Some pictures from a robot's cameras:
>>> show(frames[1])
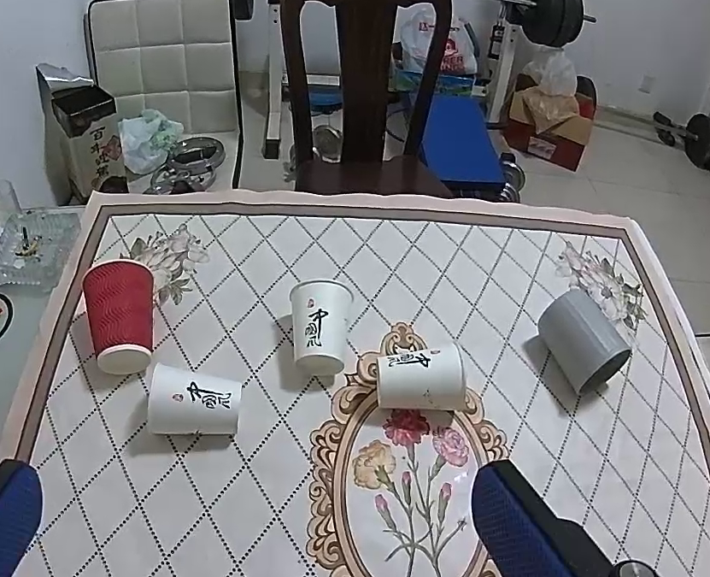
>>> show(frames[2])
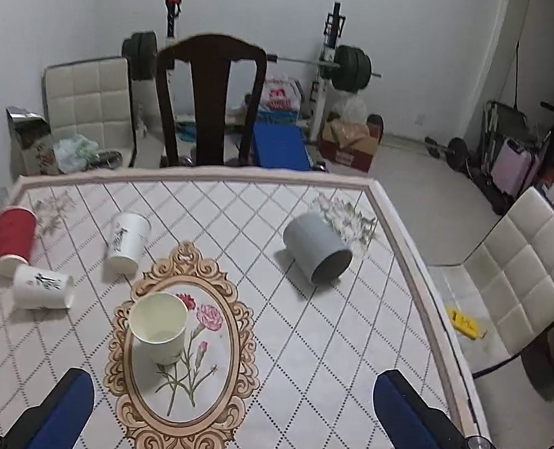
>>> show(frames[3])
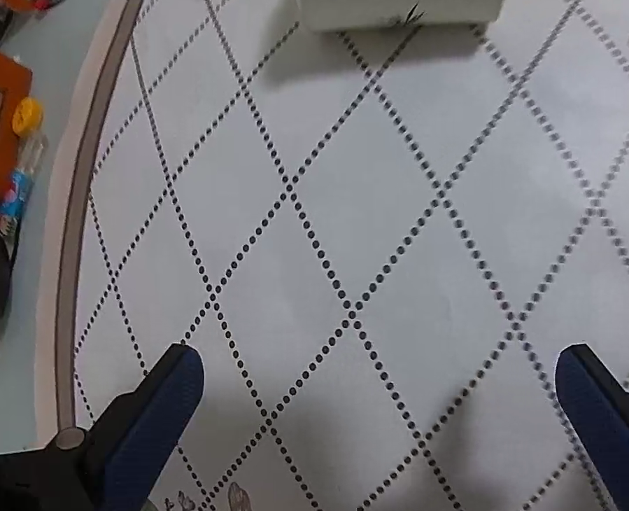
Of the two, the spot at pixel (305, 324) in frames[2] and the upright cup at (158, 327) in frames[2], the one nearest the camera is the upright cup at (158, 327) in frames[2].
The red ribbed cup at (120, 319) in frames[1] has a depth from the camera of 50.3 centimetres.
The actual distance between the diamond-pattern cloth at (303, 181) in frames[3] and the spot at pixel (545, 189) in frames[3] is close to 10.4 centimetres.
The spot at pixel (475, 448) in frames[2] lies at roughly 6.5 centimetres from the camera.
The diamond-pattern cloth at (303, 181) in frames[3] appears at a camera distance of 18.7 centimetres.
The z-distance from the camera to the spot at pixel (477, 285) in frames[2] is 101.5 centimetres.
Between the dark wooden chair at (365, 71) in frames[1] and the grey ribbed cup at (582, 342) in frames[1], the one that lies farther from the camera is the dark wooden chair.
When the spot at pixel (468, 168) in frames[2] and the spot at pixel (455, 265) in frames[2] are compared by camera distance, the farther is the spot at pixel (468, 168) in frames[2].
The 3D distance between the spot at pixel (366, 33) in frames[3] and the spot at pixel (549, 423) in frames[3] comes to 19.3 centimetres.
